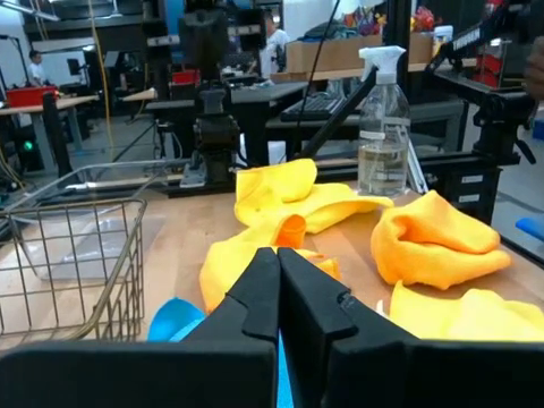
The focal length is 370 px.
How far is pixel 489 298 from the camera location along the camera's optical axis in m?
0.36

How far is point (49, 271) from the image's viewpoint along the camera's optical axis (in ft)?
1.50

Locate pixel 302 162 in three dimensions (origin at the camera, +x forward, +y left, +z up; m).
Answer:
(0.675, -0.053, 0.075)

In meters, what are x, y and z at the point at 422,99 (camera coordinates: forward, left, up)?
(2.742, -1.079, 0.756)

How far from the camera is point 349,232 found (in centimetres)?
56.8

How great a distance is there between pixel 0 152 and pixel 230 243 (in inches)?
182.92

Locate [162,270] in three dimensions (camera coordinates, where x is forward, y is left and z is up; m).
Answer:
(0.486, 0.148, -0.090)

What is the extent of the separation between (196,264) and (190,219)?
0.545 ft

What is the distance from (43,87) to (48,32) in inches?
50.21

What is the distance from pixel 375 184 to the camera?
696 millimetres

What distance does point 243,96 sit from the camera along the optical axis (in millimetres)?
1286

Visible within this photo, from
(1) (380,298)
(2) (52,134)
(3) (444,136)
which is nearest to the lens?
(1) (380,298)

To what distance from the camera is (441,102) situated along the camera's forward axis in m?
2.78

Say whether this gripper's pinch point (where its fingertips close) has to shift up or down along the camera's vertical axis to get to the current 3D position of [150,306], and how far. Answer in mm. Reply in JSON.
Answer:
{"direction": "down", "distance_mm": 98}

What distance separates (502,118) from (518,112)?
34mm

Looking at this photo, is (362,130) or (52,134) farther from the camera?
(52,134)

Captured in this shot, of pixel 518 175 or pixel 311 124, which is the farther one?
pixel 518 175

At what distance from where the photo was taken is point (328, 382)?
0.206 ft

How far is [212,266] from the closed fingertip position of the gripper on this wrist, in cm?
29.5

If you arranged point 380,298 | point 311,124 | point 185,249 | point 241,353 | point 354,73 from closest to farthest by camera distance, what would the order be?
point 241,353, point 380,298, point 185,249, point 311,124, point 354,73

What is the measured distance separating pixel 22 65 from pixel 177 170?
17.485 feet

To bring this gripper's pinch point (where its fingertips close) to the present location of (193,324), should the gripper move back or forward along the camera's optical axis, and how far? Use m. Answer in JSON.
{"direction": "forward", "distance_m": 0.221}

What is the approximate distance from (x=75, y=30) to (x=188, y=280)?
19.095 ft

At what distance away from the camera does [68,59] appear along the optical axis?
16.310ft

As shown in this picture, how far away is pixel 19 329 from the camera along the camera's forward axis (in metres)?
0.38

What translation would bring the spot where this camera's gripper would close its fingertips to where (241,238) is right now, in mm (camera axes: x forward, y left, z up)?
(339, 39, -22)

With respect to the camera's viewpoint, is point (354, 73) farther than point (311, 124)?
Yes
